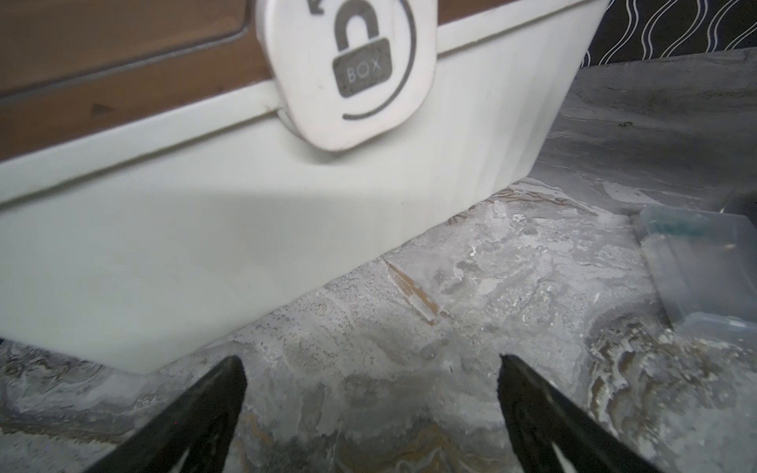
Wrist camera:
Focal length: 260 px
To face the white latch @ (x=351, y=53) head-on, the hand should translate 0.6 cm left and 9.4 cm up.
